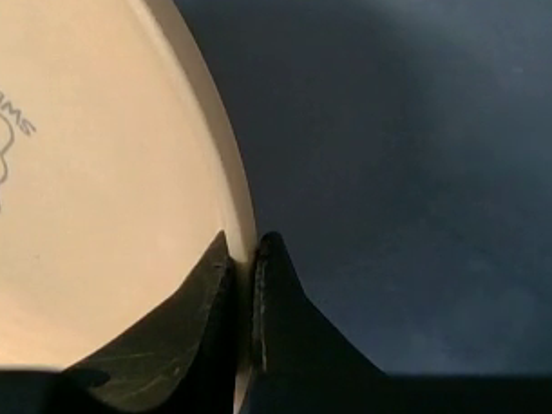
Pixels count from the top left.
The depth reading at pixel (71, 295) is 7.1in.
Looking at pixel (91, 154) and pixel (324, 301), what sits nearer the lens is pixel (91, 154).
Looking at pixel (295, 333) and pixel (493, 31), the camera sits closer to pixel (295, 333).
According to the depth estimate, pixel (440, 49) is 9.6in from the camera.
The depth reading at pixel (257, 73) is 10.2in.
